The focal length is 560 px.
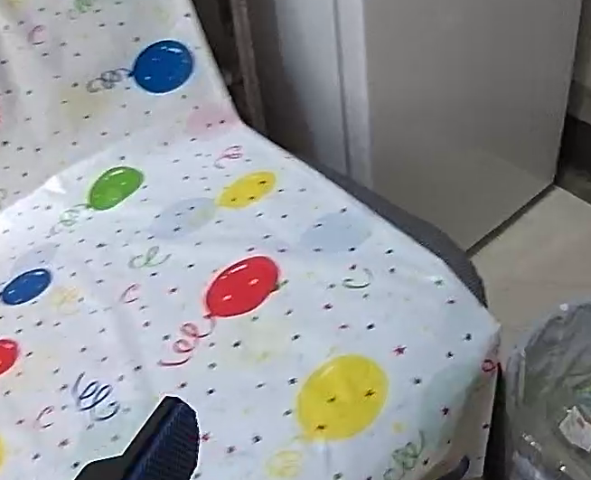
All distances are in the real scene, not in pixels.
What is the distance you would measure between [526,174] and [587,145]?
0.20 metres

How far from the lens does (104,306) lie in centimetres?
35.3

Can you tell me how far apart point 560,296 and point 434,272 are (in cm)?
65.8

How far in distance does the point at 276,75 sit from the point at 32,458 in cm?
61.2

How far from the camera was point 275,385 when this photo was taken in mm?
282

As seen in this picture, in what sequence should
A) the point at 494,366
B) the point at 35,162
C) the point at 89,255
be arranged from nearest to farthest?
the point at 494,366 → the point at 89,255 → the point at 35,162

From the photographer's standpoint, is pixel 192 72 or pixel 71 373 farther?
pixel 192 72

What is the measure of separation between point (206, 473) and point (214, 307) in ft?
0.35

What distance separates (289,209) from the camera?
1.260ft

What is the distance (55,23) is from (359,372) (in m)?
0.37

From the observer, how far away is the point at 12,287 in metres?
0.39

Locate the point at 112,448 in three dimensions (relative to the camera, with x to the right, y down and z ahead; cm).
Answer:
(-10.0, 10.7, 26.8)

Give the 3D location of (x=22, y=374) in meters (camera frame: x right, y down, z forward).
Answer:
(-0.177, 0.082, 0.317)

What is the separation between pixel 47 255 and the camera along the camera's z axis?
413 mm

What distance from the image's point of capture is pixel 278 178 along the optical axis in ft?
1.36

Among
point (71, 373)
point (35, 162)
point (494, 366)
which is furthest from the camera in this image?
point (35, 162)

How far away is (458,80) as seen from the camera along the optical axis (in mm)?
697

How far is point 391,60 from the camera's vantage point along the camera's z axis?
1.996ft

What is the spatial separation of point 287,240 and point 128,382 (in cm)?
13.5

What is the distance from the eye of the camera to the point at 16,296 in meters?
0.38

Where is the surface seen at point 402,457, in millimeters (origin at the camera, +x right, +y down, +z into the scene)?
(50, 106, 254)

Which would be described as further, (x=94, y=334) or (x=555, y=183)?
(x=555, y=183)

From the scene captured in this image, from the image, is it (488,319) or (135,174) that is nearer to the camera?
(488,319)
